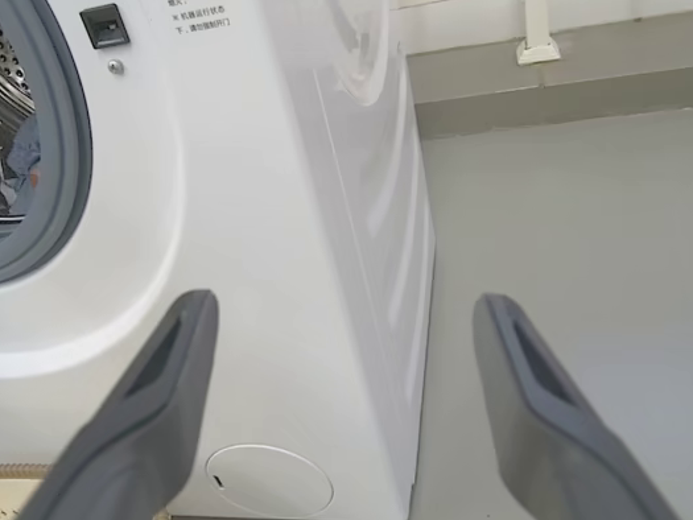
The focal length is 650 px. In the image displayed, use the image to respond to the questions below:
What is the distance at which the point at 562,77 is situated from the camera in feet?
3.47

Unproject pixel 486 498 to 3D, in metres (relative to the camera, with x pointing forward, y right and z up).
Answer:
(0.569, 0.118, -0.199)

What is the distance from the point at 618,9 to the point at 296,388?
1.00 metres

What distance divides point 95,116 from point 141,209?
2.51 inches

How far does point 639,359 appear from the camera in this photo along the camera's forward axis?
2.146ft

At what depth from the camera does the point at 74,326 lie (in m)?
0.47

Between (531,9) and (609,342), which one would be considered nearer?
(609,342)

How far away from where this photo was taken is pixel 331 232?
380 mm

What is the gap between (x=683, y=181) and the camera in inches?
34.84

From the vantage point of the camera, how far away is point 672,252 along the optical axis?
0.77 m

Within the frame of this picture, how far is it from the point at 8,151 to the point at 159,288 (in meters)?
0.37

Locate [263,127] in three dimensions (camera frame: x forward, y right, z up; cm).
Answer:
(33.0, -4.2, 6.8)

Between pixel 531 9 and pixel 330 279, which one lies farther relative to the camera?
pixel 531 9

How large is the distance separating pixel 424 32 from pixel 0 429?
0.90 metres

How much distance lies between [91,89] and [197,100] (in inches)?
2.85

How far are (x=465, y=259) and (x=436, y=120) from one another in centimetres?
34.6

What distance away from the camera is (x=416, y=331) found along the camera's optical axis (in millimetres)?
648

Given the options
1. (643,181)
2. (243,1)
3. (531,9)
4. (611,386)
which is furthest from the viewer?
(531,9)

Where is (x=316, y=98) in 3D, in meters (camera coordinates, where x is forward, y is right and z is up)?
(0.363, -0.017, 0.092)

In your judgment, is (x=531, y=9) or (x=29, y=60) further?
(x=531, y=9)

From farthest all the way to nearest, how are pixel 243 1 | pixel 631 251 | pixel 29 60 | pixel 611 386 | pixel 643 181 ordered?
pixel 643 181 → pixel 631 251 → pixel 611 386 → pixel 29 60 → pixel 243 1

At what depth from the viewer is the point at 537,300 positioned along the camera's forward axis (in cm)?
75.4

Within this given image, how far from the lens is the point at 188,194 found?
1.197 feet
